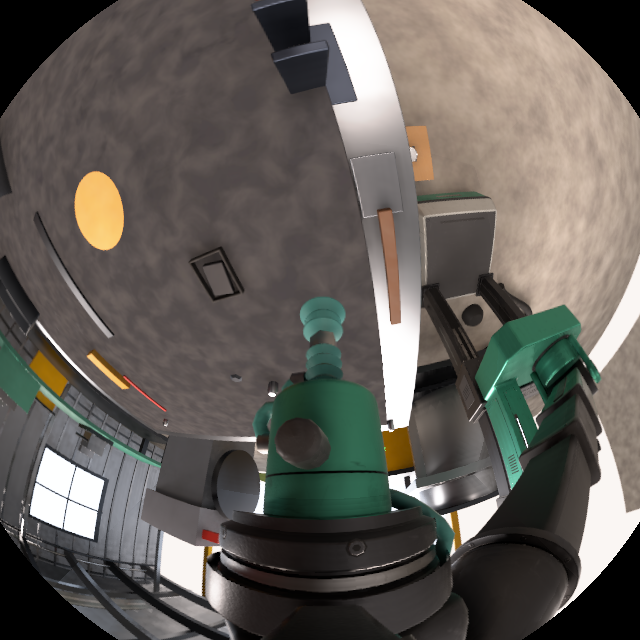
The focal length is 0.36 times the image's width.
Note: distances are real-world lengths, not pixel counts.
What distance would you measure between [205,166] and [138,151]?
0.116 meters

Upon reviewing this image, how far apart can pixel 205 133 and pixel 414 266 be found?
33.8 centimetres

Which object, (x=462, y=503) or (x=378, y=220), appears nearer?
(x=378, y=220)

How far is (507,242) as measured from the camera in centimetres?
107.7

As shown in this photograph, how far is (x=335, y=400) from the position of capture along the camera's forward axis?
0.212 ft

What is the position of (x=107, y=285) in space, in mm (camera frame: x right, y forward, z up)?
(-426, 313, 69)

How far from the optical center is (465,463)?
2.976 ft

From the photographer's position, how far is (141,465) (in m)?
4.058

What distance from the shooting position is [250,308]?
1.177ft

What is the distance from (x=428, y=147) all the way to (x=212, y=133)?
0.917 meters

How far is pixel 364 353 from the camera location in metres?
0.434

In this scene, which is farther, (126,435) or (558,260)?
(126,435)

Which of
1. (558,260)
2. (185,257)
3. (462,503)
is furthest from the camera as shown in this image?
(558,260)

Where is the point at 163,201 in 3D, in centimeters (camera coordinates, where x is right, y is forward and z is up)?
(-21.4, 23.1, 16.2)

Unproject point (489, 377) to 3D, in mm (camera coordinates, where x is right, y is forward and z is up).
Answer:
(475, 502, -161)

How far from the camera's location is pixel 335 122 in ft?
0.603

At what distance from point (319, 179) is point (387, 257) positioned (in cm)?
13.5

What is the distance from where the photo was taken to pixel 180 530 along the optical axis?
929 millimetres

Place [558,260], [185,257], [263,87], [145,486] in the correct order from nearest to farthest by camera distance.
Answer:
1. [263,87]
2. [185,257]
3. [558,260]
4. [145,486]

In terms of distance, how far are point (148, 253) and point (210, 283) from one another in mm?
124

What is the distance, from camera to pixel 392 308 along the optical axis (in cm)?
35.3

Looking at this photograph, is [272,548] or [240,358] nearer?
[272,548]

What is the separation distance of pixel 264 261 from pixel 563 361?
0.724m
